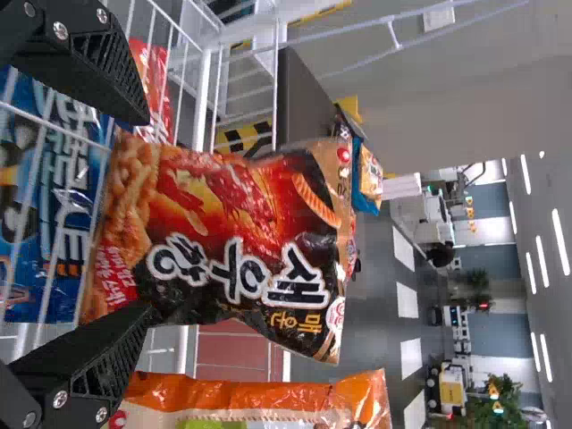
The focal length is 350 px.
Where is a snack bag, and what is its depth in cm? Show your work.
Pixel: (215, 237)
Endpoints: (104, 212), (347, 253)
Apparent span = √((347 − 104)² + (253 − 212)²) = 246 px
Real span ≈ 17.5 cm
Distance = focal length × real span / apparent span = 350 × 17.5 / 246 = 24.9 cm
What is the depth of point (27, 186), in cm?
29.8
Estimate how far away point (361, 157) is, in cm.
131.1
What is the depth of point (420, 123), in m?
1.577
